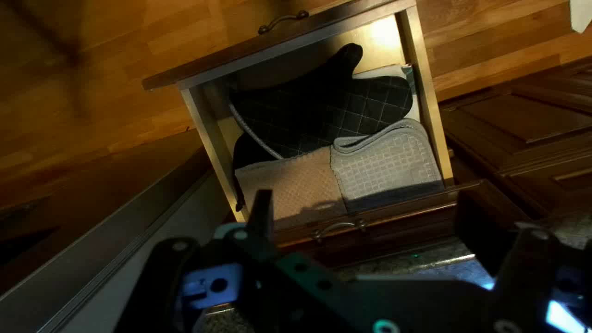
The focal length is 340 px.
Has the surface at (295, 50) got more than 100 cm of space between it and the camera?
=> no
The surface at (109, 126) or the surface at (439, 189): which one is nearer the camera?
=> the surface at (439, 189)
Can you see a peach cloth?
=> yes
